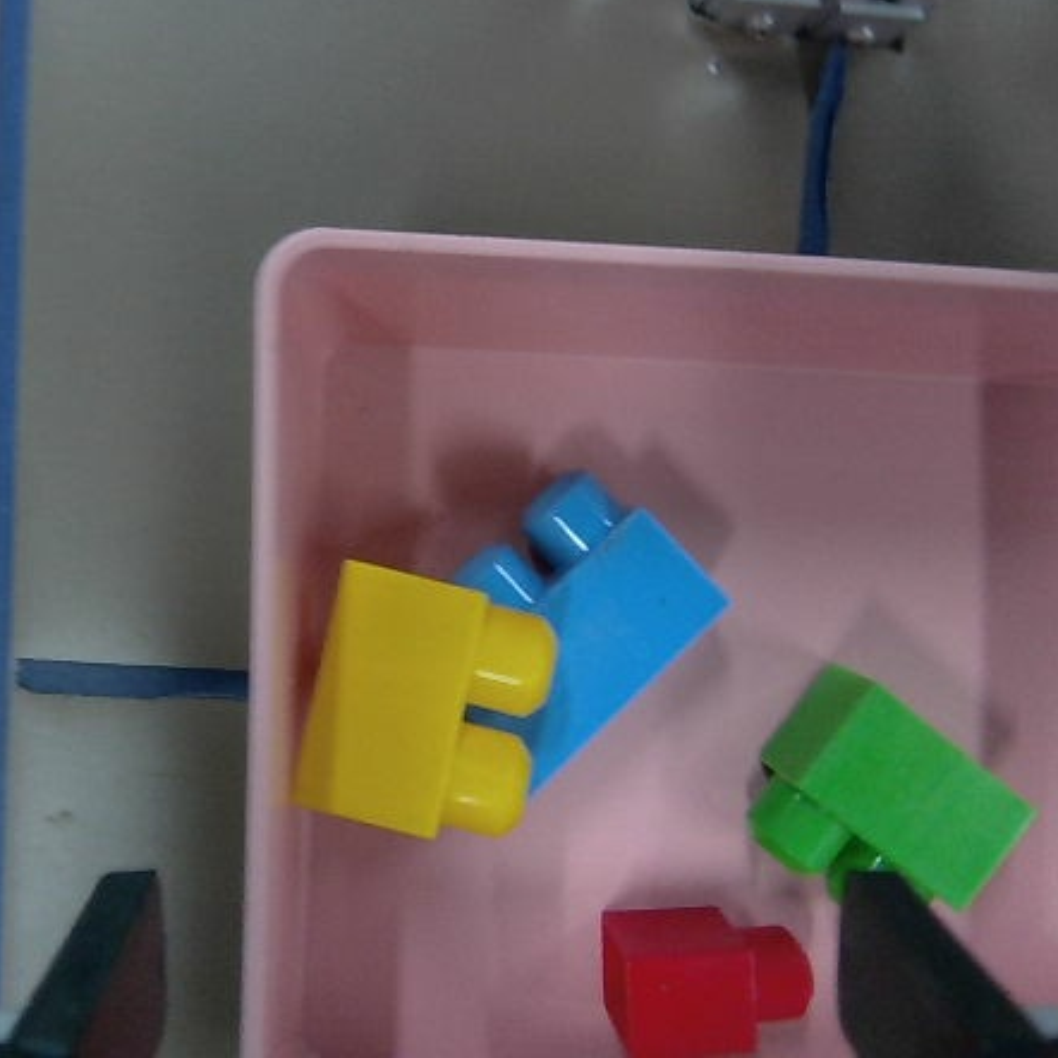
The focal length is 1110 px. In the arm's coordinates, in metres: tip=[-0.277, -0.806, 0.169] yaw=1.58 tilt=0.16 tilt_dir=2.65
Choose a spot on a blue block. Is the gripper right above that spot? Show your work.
Blue block: at (621, 592)
Going straight down, the gripper lands at: (440, 733)
Error right in the image: about 0.053 m
Error up in the image: about 0.033 m
Image right, in the arm's axes = (cos(yaw), sin(yaw)) = (cos(1.58), sin(1.58)) = (-0.009, 1.000)
Image up, in the arm's axes = (-sin(yaw), cos(yaw)) = (-1.000, -0.009)
Move = error right * image right + error up * image up = 0.053 * (-0.009, 1.000) + 0.033 * (-1.000, -0.009) = (-0.033, 0.053) m
Target = tip + move = (-0.277, -0.806) + (-0.033, 0.053) = (-0.310, -0.753) m
Distance to move = sqrt((-0.033)^2 + 0.053^2) = 0.062 m
Lined up (within 0.02 m)? 0.062 >= 0.02, so no
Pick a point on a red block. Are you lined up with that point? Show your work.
Red block: at (690, 980)
Going straight down, the gripper lands at: (440, 733)
Error right in the image: about 0.072 m
Error up in the image: about -0.078 m
Image right, in the arm's axes = (cos(yaw), sin(yaw)) = (cos(1.58), sin(1.58)) = (-0.009, 1.000)
Image up, in the arm's axes = (-sin(yaw), cos(yaw)) = (-1.000, -0.009)
Move = error right * image right + error up * image up = 0.072 * (-0.009, 1.000) + (-0.078) * (-1.000, -0.009) = (0.077, 0.073) m
Target = tip + move = (-0.277, -0.806) + (0.077, 0.073) = (-0.200, -0.733) m
Distance to move = sqrt(0.077^2 + 0.073^2) = 0.106 m
Lined up (within 0.02 m)? 0.106 >= 0.02, so no
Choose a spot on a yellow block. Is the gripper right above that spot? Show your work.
Yellow block: at (420, 649)
Going straight down, the gripper lands at: (440, 733)
Error right in the image: about -0.005 m
Error up in the image: about 0.021 m
Image right, in the arm's axes = (cos(yaw), sin(yaw)) = (cos(1.58), sin(1.58)) = (-0.009, 1.000)
Image up, in the arm's axes = (-sin(yaw), cos(yaw)) = (-1.000, -0.009)
Move = error right * image right + error up * image up = -0.005 * (-0.009, 1.000) + 0.021 * (-1.000, -0.009) = (-0.021, -0.005) m
Target = tip + move = (-0.277, -0.806) + (-0.021, -0.005) = (-0.298, -0.811) m
Distance to move = sqrt((-0.021)^2 + (-0.005)^2) = 0.022 m
Lined up (within 0.02 m)? 0.022 >= 0.02, so no
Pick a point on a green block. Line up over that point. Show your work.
Green block: at (872, 788)
Going straight down, the gripper lands at: (440, 733)
Error right in the image: about 0.125 m
Error up in the image: about -0.024 m
Image right, in the arm's axes = (cos(yaw), sin(yaw)) = (cos(1.58), sin(1.58)) = (-0.009, 1.000)
Image up, in the arm's axes = (-sin(yaw), cos(yaw)) = (-1.000, -0.009)
Move = error right * image right + error up * image up = 0.125 * (-0.009, 1.000) + (-0.024) * (-1.000, -0.009) = (0.023, 0.125) m
Target = tip + move = (-0.277, -0.806) + (0.023, 0.125) = (-0.254, -0.681) m
Distance to move = sqrt(0.023^2 + 0.125^2) = 0.127 m
Lined up already (within 0.02 m)? 0.127 >= 0.02, so no
